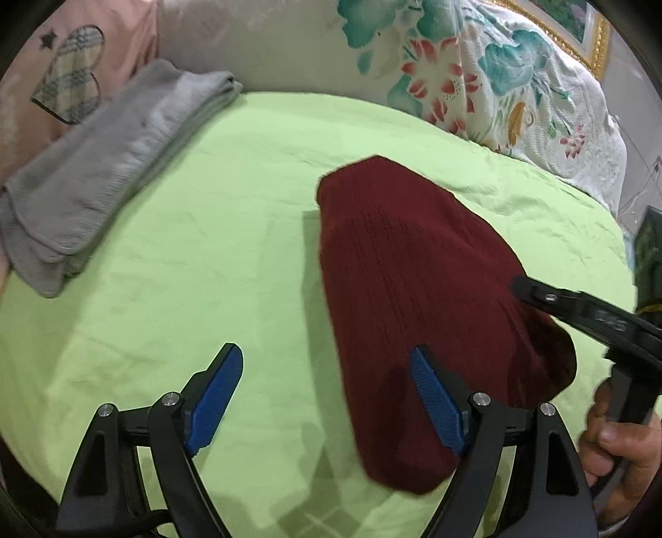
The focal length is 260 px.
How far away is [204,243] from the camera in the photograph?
23.6cm

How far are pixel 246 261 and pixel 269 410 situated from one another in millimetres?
134

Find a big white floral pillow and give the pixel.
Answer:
(475, 83)

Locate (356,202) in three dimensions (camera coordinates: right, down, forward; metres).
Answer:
(0.025, -0.058, 0.198)

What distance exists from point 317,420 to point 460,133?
0.61 meters

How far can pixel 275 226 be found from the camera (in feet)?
0.85

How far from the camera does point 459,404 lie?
2.68 inches

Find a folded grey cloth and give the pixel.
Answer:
(99,174)

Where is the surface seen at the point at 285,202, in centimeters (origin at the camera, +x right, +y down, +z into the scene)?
(-4.4, -8.2, 28.2)

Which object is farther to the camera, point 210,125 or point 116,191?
point 210,125

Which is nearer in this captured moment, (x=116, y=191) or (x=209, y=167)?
(x=116, y=191)

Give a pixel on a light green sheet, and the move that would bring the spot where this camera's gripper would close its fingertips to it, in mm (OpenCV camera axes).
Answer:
(206, 248), offset (-116, -62, 104)

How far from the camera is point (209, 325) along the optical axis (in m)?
0.19

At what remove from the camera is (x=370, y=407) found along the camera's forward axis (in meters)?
0.12

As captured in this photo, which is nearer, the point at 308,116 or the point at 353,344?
the point at 353,344

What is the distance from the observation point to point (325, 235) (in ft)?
0.66

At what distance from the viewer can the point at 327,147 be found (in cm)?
34.9

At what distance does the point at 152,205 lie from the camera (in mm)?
261

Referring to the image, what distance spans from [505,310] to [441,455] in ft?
0.38

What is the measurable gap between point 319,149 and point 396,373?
12.88 inches
